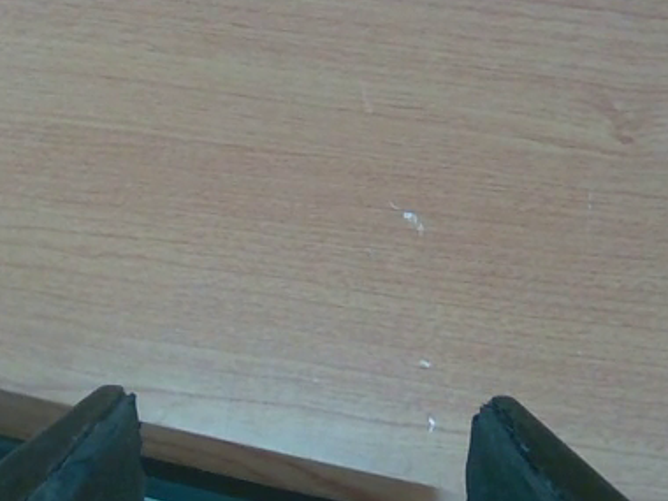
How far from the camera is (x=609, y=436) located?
0.218m

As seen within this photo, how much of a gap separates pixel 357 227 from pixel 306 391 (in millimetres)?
57

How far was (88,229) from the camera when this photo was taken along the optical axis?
0.240m

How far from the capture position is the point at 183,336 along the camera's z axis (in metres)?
0.238

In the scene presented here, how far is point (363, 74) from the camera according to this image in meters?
0.218

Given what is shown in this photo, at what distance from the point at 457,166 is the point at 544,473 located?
15.4cm

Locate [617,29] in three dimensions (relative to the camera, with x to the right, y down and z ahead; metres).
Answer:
(0.085, -0.066, 0.204)

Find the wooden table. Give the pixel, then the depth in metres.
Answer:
(320, 83), 0.221 metres

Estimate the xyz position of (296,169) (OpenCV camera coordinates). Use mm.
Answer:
(-13, -27, 225)

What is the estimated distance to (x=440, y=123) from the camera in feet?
0.708

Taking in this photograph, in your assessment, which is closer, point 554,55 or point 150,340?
point 554,55

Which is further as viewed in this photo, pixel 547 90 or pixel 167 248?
pixel 167 248

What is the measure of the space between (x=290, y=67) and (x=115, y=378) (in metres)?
0.125

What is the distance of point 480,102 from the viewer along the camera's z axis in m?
0.213

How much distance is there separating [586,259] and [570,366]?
3.3cm

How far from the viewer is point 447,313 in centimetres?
22.2

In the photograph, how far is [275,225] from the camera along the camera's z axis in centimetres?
22.9
